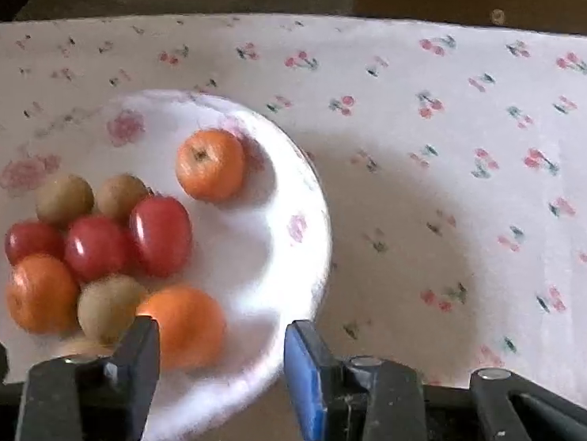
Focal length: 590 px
To drag the red tomato at 159,226 away from the centre of the photo, which way should it be pulled, left or right?

left

From the viewpoint of someone standing in front of the camera but facing toward the lens, on which side, right or left, does the red tomato at 159,226 sit relative to the brown fruit at 66,197?

left

